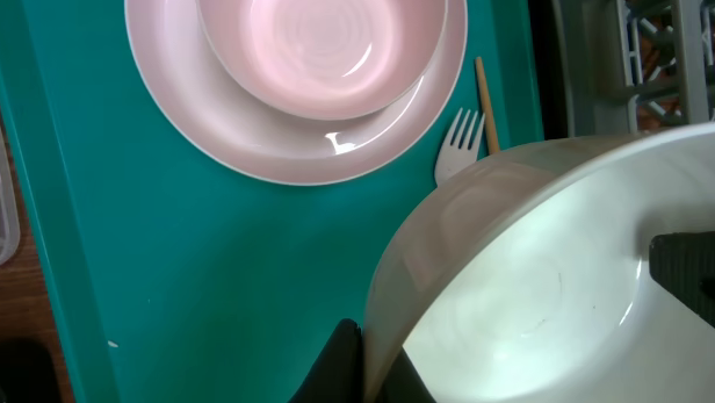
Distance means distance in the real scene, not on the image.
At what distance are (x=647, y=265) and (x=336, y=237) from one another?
15.8 centimetres

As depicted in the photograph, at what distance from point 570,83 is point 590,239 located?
129 mm

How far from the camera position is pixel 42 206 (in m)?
0.207

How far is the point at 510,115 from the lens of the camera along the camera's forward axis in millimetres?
241

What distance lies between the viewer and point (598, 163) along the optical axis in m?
0.064

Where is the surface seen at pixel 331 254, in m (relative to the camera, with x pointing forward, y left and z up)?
(0.236, 0.016, -0.033)

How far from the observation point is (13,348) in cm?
22.1

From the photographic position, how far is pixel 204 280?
229 mm

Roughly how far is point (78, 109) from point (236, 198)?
0.329 ft

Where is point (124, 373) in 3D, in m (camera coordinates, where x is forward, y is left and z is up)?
(0.228, 0.141, -0.104)

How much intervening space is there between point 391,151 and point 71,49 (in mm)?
189

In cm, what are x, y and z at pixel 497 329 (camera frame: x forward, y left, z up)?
(12.5, -4.7, -4.3)

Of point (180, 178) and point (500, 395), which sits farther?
point (180, 178)

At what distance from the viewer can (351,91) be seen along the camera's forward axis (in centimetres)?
22.3

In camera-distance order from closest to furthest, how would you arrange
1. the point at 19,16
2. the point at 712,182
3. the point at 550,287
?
1. the point at 712,182
2. the point at 550,287
3. the point at 19,16

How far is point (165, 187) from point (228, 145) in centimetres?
4.7

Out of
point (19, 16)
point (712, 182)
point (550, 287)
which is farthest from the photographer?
point (19, 16)

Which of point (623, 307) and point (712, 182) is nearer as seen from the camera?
point (712, 182)

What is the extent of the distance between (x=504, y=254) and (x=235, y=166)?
15.1 cm

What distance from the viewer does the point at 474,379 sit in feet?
0.414

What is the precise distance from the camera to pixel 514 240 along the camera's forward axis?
0.115 m

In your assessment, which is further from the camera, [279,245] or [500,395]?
[279,245]

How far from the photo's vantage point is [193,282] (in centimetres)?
22.9
